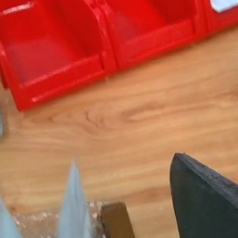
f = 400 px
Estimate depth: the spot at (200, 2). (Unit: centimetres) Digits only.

47.4

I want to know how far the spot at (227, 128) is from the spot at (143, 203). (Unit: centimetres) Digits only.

13.1

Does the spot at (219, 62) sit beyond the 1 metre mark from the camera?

No

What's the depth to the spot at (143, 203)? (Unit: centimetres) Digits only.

40.3

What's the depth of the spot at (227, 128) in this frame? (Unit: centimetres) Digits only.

45.8

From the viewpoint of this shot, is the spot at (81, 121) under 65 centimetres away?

Yes

